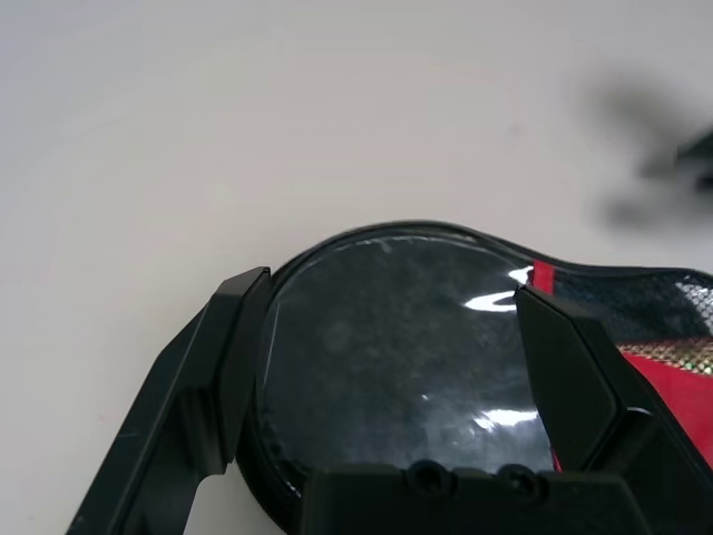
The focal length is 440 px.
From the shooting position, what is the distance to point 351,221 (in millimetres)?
289

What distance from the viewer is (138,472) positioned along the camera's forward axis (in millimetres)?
63

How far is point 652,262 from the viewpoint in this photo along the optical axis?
11.64 inches

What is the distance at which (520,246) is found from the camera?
275 mm

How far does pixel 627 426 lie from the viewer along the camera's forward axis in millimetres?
79

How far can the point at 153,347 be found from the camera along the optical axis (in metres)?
0.241

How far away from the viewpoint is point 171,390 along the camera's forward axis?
2.97 inches
